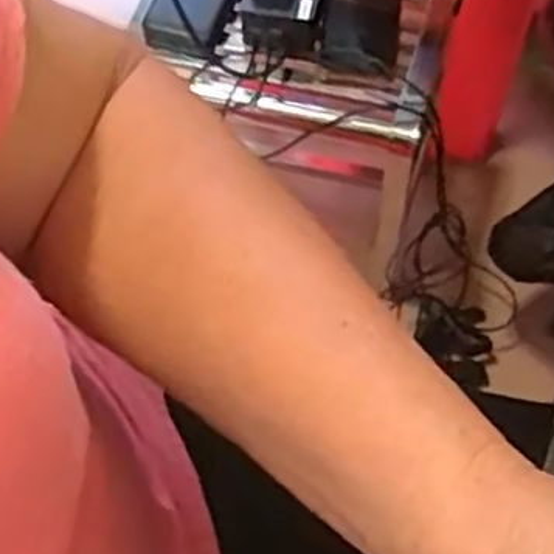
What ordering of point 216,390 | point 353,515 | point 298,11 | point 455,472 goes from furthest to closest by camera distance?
point 298,11, point 216,390, point 353,515, point 455,472

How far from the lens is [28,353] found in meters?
0.234

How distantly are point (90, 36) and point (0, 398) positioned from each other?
6.32 inches

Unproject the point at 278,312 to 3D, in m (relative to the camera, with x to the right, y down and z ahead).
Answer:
(0.000, 0.010, 0.262)

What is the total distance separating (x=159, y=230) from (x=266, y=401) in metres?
0.068

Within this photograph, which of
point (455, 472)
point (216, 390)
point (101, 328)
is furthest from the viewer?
point (101, 328)

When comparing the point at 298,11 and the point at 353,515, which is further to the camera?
the point at 298,11

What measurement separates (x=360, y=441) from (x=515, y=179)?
40.36 inches

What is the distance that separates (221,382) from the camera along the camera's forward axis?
0.901 feet

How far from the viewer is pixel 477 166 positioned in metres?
1.236

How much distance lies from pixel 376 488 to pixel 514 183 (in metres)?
1.029

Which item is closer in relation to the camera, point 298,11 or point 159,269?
point 159,269

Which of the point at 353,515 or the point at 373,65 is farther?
the point at 373,65

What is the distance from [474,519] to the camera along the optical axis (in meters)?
0.207

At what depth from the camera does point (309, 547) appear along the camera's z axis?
514 millimetres

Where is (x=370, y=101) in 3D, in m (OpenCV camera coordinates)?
(0.089, -0.167, 0.891)

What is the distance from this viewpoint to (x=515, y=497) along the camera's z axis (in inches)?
8.29

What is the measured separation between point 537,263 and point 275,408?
2.299ft

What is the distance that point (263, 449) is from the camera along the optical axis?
10.73 inches

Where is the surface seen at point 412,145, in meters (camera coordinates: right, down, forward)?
(0.128, -0.125, 0.882)

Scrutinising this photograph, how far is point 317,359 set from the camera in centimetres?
25.1

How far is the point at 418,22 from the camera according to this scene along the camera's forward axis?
97.9 cm
